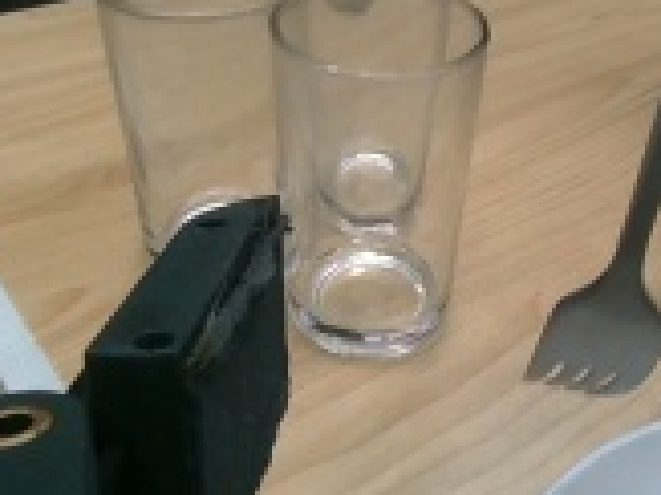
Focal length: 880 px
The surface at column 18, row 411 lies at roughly 7 cm from the camera.
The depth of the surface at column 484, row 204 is 36 cm.
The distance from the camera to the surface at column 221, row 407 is 8 cm.
